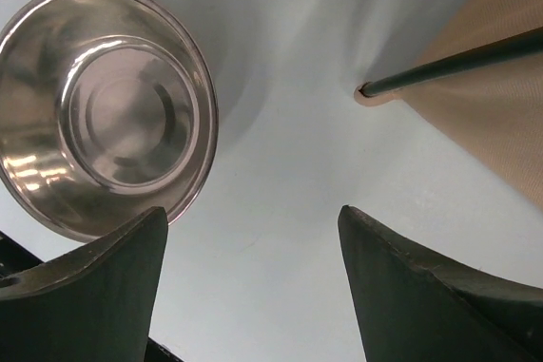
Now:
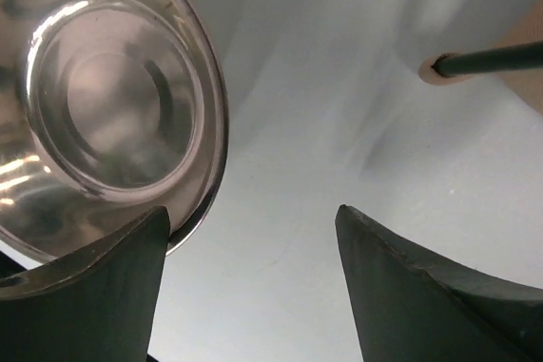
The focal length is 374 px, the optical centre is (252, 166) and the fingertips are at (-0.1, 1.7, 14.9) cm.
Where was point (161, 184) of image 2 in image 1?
[161, 181]
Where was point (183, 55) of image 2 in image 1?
[184, 80]
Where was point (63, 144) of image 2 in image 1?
[86, 147]
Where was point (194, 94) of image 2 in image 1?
[191, 108]
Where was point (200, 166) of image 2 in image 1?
[192, 168]
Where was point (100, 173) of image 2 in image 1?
[111, 172]
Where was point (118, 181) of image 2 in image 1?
[126, 178]
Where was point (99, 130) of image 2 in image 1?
[114, 137]
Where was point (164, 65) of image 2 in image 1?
[169, 87]
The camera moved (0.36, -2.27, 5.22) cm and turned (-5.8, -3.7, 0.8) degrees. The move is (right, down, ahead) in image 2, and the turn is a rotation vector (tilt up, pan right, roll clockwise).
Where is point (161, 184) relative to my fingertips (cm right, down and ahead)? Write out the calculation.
In image 1: (161, 181)
Lens distortion: small
With the camera's turn undone = (161, 181) rotated by (5.8, 3.7, -0.8) degrees = (186, 144)
Shift in y = 144 - 184 = -40 px
Pixels from centre = 144 - 166 = -22 px
Depth = (focal length * move down - pixels from centre * move ahead) / shift = (374 * (-2.27) - (-22) * 5.22) / (-40) = (-848.98 - (-114.84)) / (-40) = -734.14 / (-40) = 18.4 cm
Right of the camera = (x - centre x) * depth / focal length = (161 - 252) * 18.4 / 374 = -4.5 cm
Down from the camera = (y - centre y) * depth / focal length = (184 - 166) * 18.4 / 374 = 0.9 cm
Offset = (right, down, depth) - fingertips = (-4.5, 0.9, 18.4) - (-0.1, 1.7, 14.9) = (-4.4, -0.8, 3.5) cm
Between the fingers? no
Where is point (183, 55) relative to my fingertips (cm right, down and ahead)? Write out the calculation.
In image 1: (184, 80)
Lens distortion: small
With the camera's turn undone = (184, 80) rotated by (5.8, 3.7, -0.8) degrees = (206, 41)
Shift in x = 206 - 183 = 23 px
Pixels from centre = 206 - 252 = -46 px
Depth = (focal length * move right - pixels from centre * move ahead) / shift = (374 * 0.36 - (-46) * 5.22) / 23 = (134.64 - (-240.12)) / 23 = 374.76 / 23 = 16.3 cm
Right of the camera = (x - centre x) * depth / focal length = (183 - 252) * 16.3 / 374 = -3.0 cm
Down from the camera = (y - centre y) * depth / focal length = (55 - 166) * 16.3 / 374 = -4.8 cm
Offset = (right, down, depth) - fingertips = (-3.0, -4.8, 16.3) - (-0.1, 1.7, 14.9) = (-2.9, -6.5, 1.4) cm
Between the fingers? no
